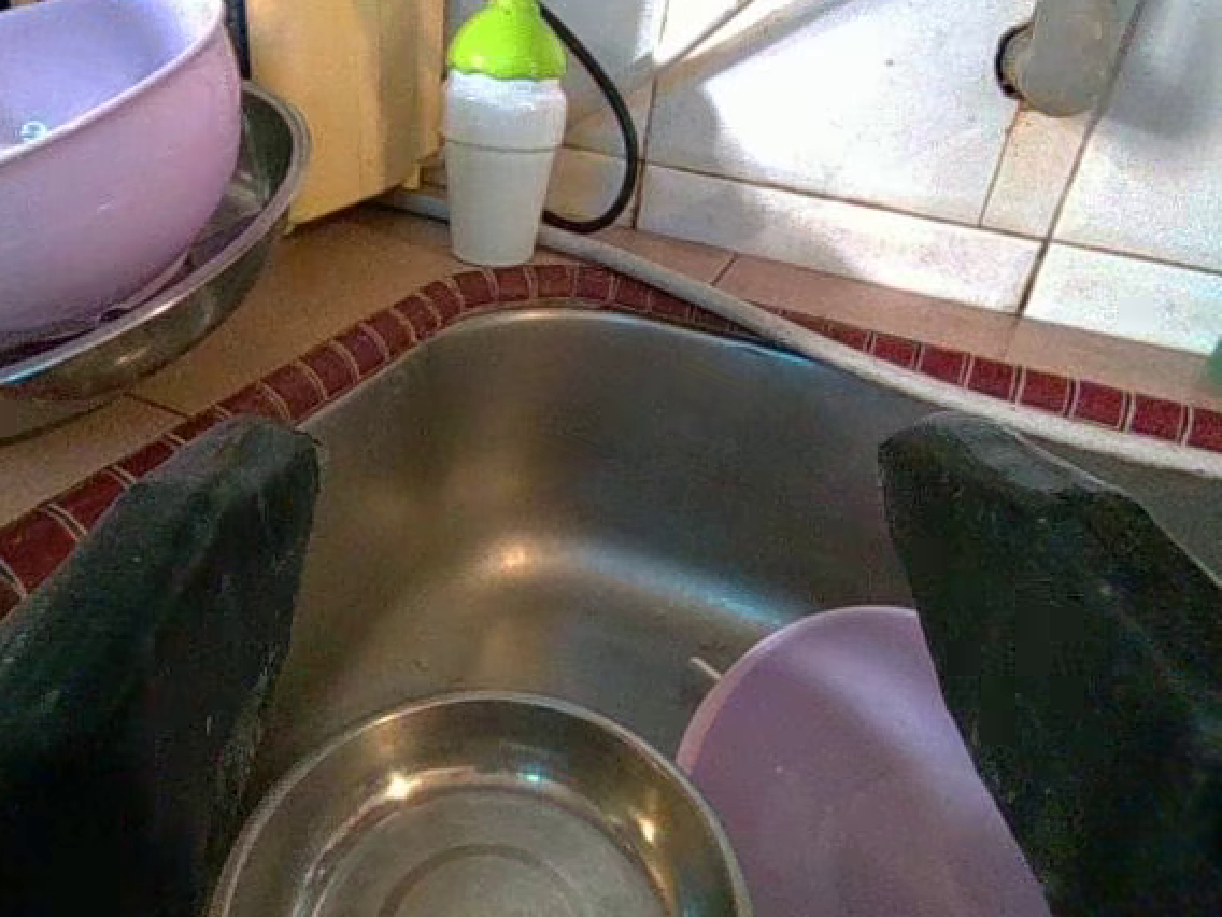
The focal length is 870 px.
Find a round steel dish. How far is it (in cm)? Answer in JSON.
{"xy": [487, 803], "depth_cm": 29.9}
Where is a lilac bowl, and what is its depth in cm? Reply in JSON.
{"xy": [24, 240], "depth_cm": 20.1}
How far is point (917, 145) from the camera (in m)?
0.388
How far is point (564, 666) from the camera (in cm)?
36.2
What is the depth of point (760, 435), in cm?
36.1
